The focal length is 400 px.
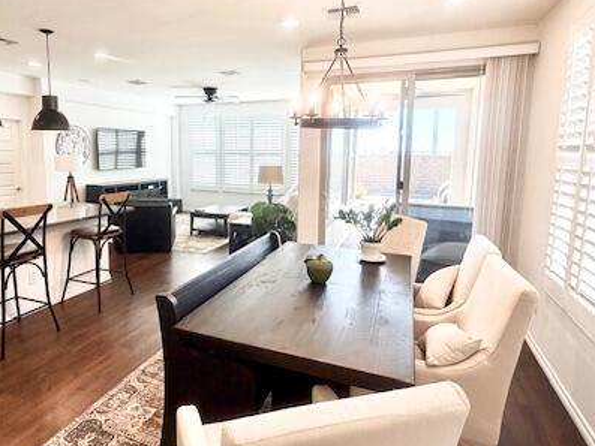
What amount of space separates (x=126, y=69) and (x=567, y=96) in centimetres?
502

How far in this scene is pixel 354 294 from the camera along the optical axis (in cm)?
238

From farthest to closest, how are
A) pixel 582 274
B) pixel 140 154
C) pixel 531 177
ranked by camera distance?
pixel 140 154
pixel 531 177
pixel 582 274

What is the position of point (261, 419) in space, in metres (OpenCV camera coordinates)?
(-0.09, 0.45, 0.95)

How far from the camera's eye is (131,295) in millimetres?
4143

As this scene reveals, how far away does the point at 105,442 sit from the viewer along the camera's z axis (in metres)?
2.11

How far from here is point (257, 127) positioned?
29.3ft

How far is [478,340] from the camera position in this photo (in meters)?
1.95

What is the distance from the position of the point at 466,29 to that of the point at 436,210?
75.0 inches

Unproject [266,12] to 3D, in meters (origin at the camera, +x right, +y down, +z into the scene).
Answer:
(-0.28, -1.80, 3.34)

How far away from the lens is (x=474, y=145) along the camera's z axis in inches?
211

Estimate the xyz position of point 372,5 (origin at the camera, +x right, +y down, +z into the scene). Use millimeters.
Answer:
(584, -1778, 3306)

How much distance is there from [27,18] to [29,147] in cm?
332

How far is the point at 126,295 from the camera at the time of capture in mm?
4143

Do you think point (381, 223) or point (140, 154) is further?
point (140, 154)

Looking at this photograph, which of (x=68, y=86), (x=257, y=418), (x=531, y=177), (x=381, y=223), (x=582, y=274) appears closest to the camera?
(x=257, y=418)

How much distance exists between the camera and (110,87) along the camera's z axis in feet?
22.2

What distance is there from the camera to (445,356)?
1.99 metres

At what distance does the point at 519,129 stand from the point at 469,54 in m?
0.85

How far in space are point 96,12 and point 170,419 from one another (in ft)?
10.4

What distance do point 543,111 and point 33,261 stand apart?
15.1ft

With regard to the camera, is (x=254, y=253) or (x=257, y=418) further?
(x=254, y=253)

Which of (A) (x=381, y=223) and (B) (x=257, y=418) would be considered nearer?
(B) (x=257, y=418)
